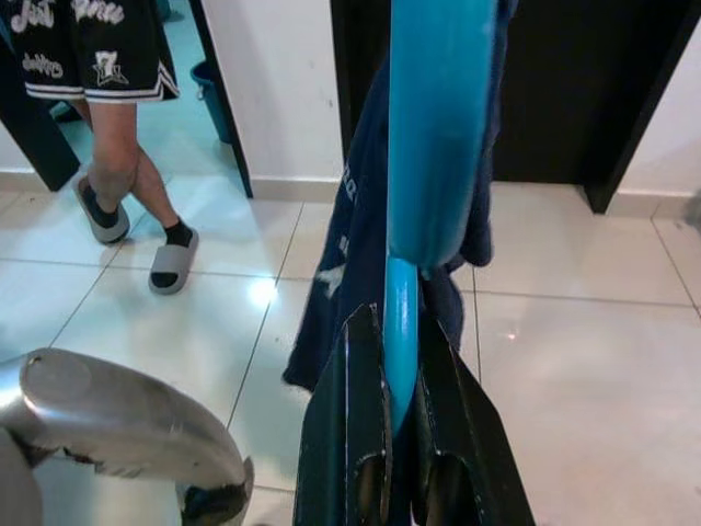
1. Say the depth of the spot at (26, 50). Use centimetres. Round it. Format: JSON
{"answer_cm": 85}
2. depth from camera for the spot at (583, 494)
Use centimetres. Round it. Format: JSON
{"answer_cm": 82}
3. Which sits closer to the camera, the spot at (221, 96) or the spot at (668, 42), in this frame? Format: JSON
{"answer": "spot at (668, 42)"}
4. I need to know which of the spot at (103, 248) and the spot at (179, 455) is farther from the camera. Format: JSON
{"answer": "spot at (103, 248)"}
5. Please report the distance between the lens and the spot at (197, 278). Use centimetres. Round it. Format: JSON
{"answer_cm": 126}
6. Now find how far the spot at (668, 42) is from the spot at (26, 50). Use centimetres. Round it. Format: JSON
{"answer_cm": 135}
